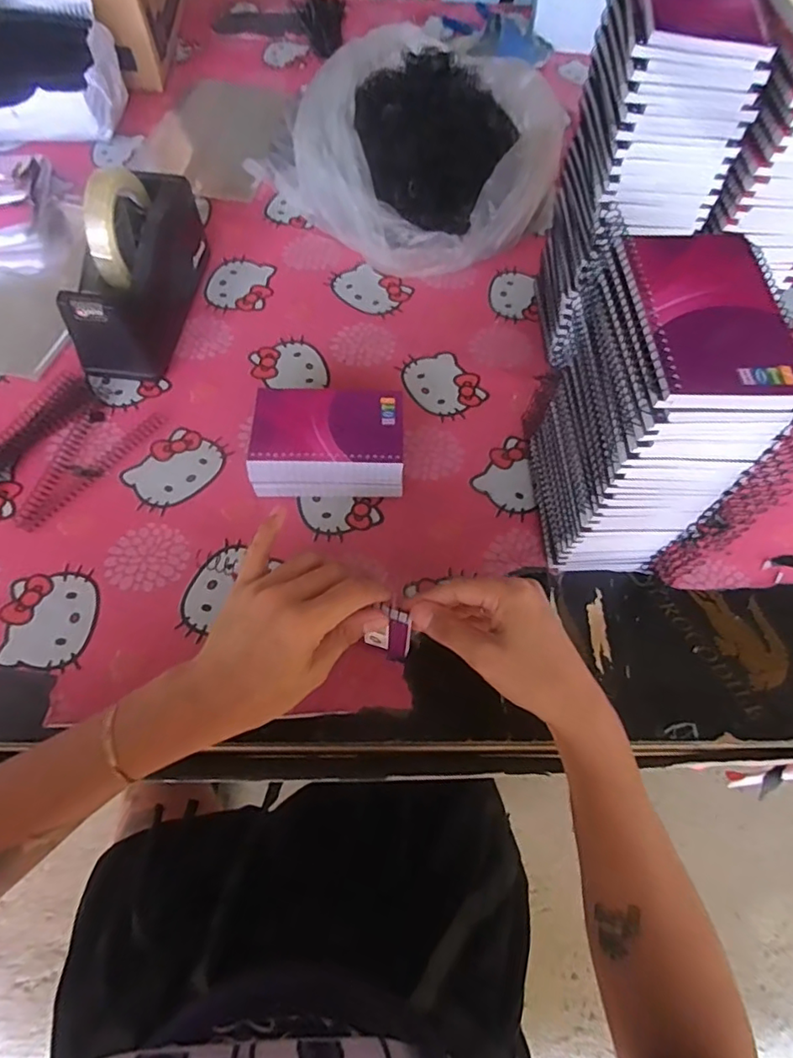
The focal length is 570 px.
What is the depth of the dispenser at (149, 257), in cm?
55.4
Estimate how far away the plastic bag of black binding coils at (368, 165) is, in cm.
68.0
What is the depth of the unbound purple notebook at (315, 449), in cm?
50.9
